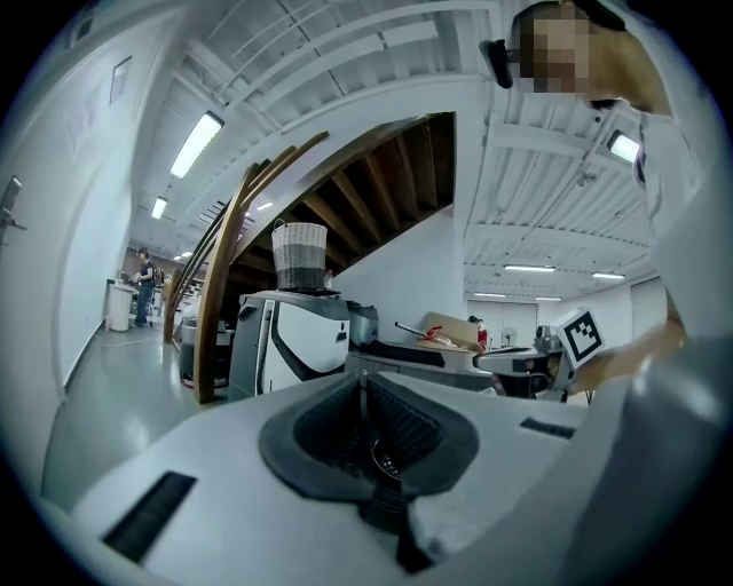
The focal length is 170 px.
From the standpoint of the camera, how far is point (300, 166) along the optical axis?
1.206 meters

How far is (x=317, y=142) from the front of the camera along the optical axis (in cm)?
111.2

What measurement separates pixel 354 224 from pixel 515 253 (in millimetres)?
3664

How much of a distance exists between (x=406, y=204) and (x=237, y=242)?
175.0cm

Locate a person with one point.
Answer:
(142, 279)

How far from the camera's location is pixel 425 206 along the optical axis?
199.1cm

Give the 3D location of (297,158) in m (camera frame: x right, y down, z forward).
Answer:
(-0.553, -1.109, 1.167)

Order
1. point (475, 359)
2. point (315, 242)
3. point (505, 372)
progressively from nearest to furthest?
1. point (505, 372)
2. point (475, 359)
3. point (315, 242)

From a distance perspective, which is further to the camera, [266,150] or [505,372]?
[266,150]

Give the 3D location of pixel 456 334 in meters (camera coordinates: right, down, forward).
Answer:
(0.922, 0.427, 1.585)

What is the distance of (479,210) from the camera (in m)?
2.150

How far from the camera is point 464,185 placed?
147.5 cm

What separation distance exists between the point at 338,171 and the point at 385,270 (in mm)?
1315

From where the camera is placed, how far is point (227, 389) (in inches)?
54.15

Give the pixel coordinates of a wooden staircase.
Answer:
(229, 275)

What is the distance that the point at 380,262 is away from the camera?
85.72 inches

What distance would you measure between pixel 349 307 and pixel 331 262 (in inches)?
31.33

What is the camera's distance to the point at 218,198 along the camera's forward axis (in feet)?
6.255
